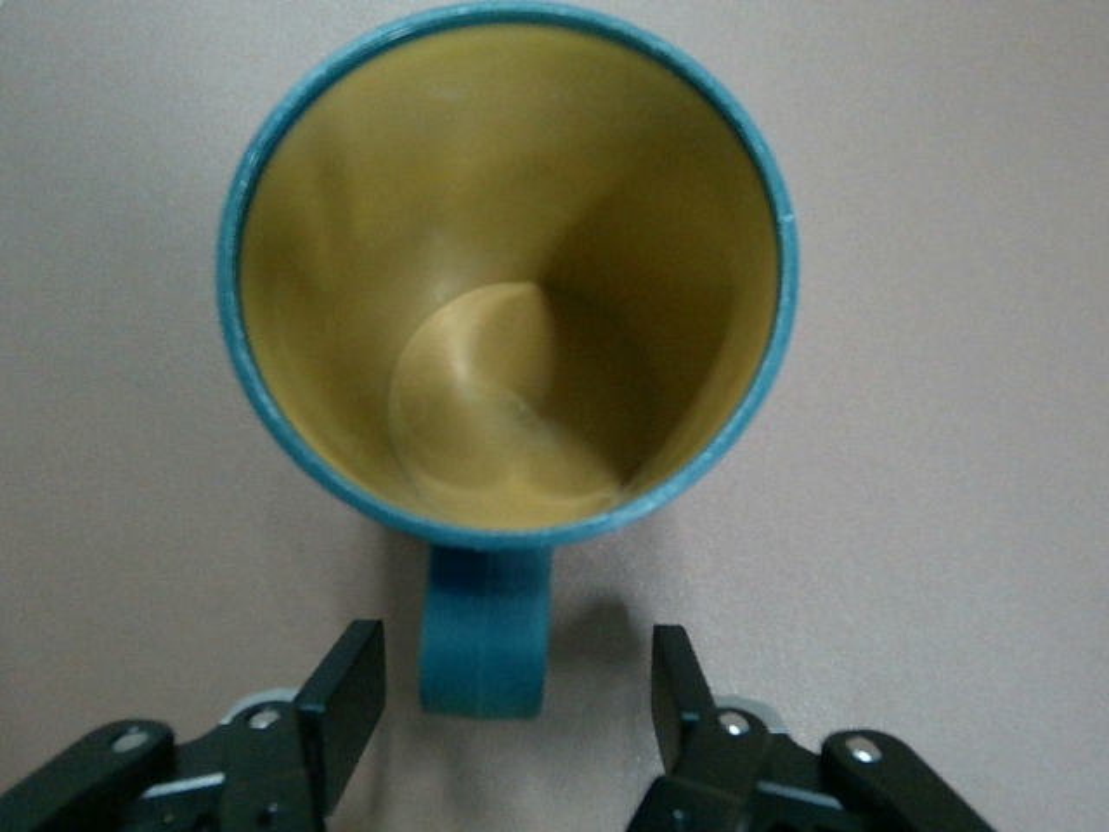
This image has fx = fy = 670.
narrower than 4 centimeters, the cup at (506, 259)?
no

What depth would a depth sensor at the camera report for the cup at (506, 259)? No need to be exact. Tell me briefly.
It's about 18 centimeters away.

